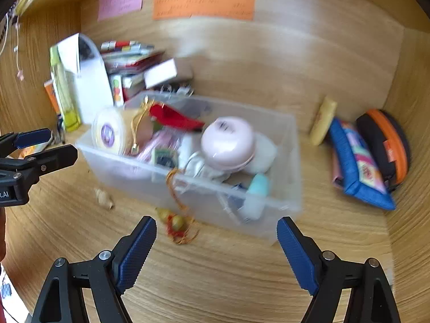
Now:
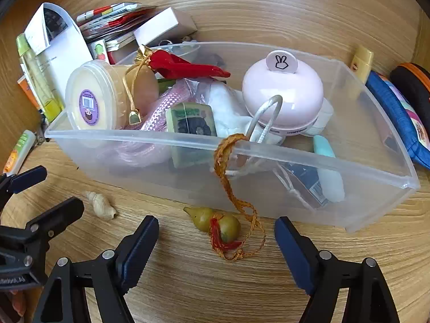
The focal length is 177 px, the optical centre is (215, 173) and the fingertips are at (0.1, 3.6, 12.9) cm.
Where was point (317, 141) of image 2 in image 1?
[256, 178]
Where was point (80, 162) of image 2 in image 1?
[95, 169]
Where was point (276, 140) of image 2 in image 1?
[218, 174]
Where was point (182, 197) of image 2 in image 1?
[156, 202]
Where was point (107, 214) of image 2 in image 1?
[107, 204]
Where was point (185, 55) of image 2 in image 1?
[178, 102]
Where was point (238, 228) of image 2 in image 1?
[184, 224]
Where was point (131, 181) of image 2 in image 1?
[127, 187]
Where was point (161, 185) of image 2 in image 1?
[145, 191]
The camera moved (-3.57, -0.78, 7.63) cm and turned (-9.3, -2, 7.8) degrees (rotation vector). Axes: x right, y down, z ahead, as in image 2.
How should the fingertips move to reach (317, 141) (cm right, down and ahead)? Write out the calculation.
Match in image 1: (256, 178)
Lens distortion: too large to triangulate
Estimated depth ≈ 14.0 cm
Right of the camera ≈ 9.2 cm
Down from the camera ≈ -2.9 cm
Offset = (right, down, depth) - fingertips = (9.2, -2.9, 14.0) - (0.1, 3.6, 12.9) = (9.1, -6.5, 1.1) cm
Between the fingers? no
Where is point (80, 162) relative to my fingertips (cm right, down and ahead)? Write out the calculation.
Match in image 1: (95, 169)
Lens distortion: large, but it has little effect on this depth
Corrected for the turn = (95, 169) rotated by (9.3, 2, -7.8) degrees = (101, 156)
Disparity in x = 101 - 80 = 21 px
Pixels from centre = 101 - 215 = -114 px
Depth = (focal length × move right - pixels from centre × move ahead) / disparity = (177 × (-3.57) - (-114) × 7.63) / 21 = (-631.89 - (-869.82)) / 21 = 237.93 / 21 = 11.3 cm
Right of the camera ≈ -11.0 cm
Down from the camera ≈ -0.9 cm
Offset = (right, down, depth) - fingertips = (-11.0, -0.9, 11.3) - (0.1, 3.6, 12.9) = (-11.1, -4.5, -1.6) cm
Between the fingers? no
